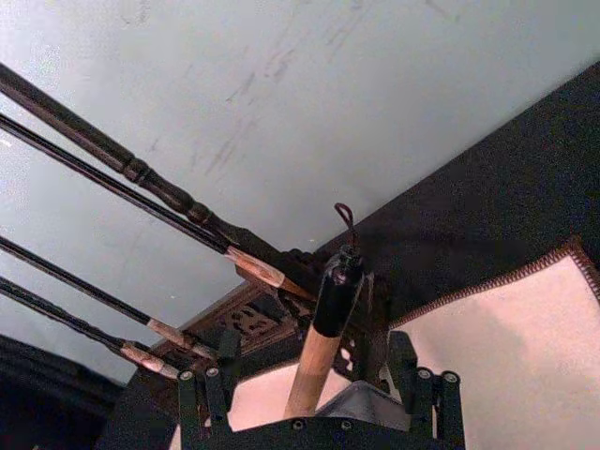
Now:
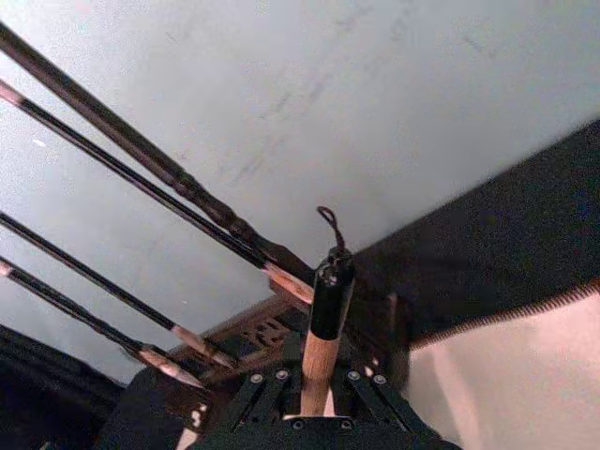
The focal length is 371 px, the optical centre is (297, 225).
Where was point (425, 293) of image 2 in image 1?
[403, 271]
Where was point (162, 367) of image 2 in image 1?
[145, 362]
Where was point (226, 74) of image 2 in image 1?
[187, 57]
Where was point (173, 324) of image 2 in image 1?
[149, 319]
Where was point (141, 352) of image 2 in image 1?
[122, 350]
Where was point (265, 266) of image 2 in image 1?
[228, 251]
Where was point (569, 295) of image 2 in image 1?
[542, 261]
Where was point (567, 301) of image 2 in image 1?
[540, 267]
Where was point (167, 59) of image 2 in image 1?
[125, 45]
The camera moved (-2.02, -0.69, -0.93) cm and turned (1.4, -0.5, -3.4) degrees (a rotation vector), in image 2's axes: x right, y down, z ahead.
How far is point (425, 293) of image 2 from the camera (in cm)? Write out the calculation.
Match in image 1: (403, 271)
Lens distortion: small
With the camera's turn undone = (403, 271) rotated by (-1.4, 0.5, 3.4) degrees = (404, 287)
Parallax in x = 404 - 425 = -21 px
Pixels from centre = 404 - 297 = 107 px
Depth = (focal length * move right - pixels from centre * move ahead) / parallax = (371 * (-2.02) - 107 * (-0.93)) / (-21) = (-749.42 - (-99.51)) / (-21) = -649.91 / (-21) = 30.9 cm
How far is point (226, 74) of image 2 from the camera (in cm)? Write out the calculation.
Match in image 1: (187, 57)
Lens distortion: small
With the camera's turn undone = (187, 57) rotated by (-1.4, 0.5, 3.4) degrees = (201, 62)
Parallax in x = 201 - 226 = -25 px
Pixels from centre = 201 - 297 = -96 px
Depth = (focal length * move right - pixels from centre * move ahead) / parallax = (371 * (-2.02) - (-96) * (-0.93)) / (-25) = (-749.42 - 89.28) / (-25) = -838.7 / (-25) = 33.5 cm
